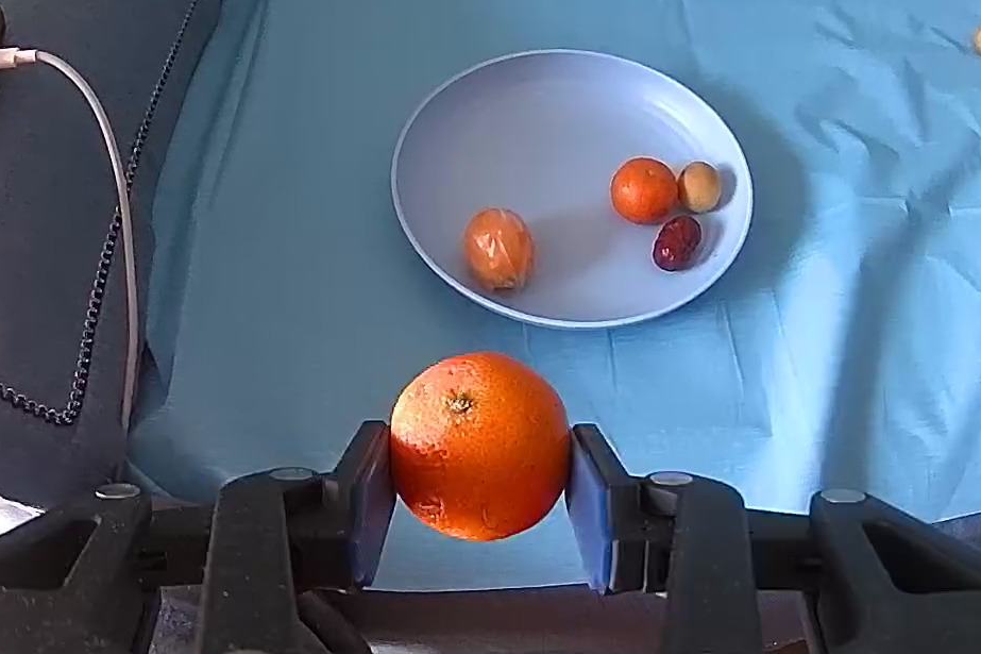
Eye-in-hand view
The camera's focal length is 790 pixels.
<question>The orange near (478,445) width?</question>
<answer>3.3 centimetres.</answer>
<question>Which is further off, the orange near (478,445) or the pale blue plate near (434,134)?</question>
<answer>The pale blue plate.</answer>
